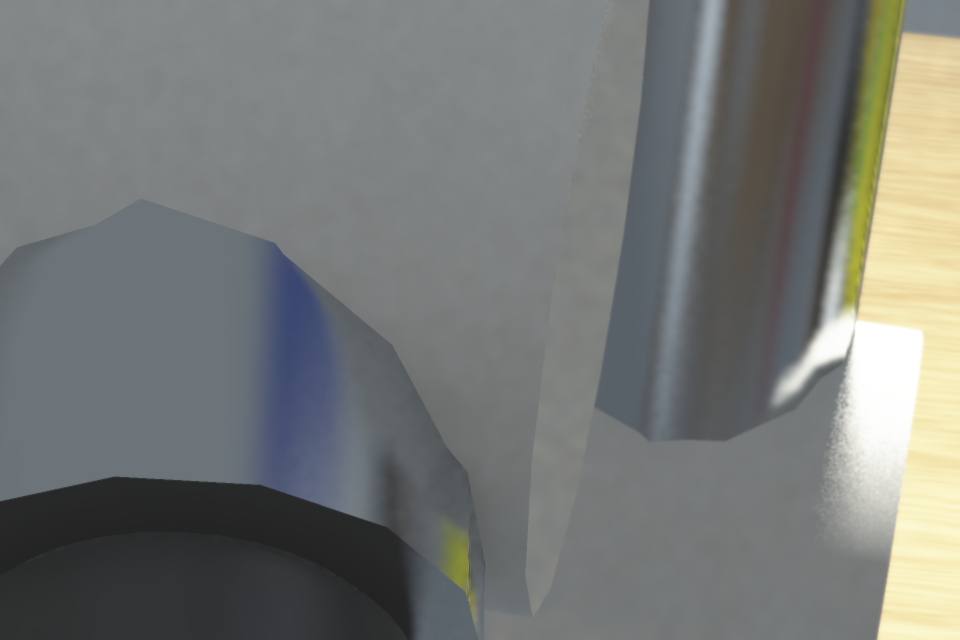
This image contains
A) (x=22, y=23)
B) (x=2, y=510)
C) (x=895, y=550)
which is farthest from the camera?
(x=895, y=550)

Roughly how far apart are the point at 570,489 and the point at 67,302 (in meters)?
0.10

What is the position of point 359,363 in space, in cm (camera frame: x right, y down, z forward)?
(-1.4, 0.5, 37.0)

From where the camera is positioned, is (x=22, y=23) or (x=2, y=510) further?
(x=22, y=23)

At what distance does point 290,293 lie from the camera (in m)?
0.37

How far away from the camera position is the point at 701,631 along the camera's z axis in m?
0.69

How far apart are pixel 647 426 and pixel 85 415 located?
0.33 meters

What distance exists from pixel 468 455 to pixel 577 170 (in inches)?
1.45

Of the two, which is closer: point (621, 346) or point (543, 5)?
point (543, 5)

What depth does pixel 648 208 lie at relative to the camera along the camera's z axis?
0.67 m

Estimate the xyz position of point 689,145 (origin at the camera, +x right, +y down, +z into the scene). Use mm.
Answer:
(44, -37, 656)

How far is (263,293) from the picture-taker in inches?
14.51

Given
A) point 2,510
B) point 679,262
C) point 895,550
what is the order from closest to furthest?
point 2,510 → point 679,262 → point 895,550

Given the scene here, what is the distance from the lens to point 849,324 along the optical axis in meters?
0.69

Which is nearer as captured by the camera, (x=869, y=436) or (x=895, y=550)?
(x=869, y=436)

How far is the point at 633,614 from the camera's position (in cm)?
68.7

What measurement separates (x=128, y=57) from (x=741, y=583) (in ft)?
1.09

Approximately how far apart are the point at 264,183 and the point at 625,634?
33.4 cm

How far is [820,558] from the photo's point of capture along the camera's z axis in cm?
67.6

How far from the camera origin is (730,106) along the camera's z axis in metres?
0.65

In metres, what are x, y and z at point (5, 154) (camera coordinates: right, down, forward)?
(-0.057, -0.020, 0.378)

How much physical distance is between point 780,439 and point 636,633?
54 mm

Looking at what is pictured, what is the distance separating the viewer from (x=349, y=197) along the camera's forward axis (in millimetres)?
373
